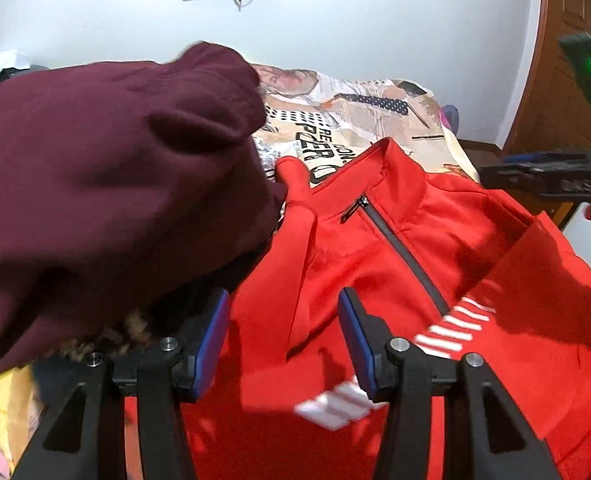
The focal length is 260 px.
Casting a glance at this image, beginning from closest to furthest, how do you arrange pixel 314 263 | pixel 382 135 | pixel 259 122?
1. pixel 259 122
2. pixel 314 263
3. pixel 382 135

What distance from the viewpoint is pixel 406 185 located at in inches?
9.66

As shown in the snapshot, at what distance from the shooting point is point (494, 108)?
1343mm

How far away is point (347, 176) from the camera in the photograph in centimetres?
27.5

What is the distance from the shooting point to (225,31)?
0.86 metres

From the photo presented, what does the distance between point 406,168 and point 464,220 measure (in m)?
0.08

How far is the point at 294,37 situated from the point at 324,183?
1.08m

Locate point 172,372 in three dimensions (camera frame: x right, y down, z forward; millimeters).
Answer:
(-34, 38, 62)

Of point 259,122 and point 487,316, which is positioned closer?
point 259,122

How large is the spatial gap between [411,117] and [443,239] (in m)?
0.45

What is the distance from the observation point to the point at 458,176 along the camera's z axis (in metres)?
0.25

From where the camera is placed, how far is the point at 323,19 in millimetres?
884

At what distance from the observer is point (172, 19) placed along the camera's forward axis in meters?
0.74

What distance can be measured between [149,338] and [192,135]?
0.10 meters

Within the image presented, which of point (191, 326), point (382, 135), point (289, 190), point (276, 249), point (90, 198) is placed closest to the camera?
point (90, 198)

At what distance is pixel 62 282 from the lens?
0.06m

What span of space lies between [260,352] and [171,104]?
13.6cm

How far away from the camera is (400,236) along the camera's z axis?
236 millimetres

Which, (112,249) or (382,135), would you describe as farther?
(382,135)

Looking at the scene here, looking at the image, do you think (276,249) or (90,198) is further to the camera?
(276,249)

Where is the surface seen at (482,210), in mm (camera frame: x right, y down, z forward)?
(202, -29, 229)

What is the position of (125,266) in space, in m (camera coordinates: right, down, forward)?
(-0.053, 0.009, 0.070)
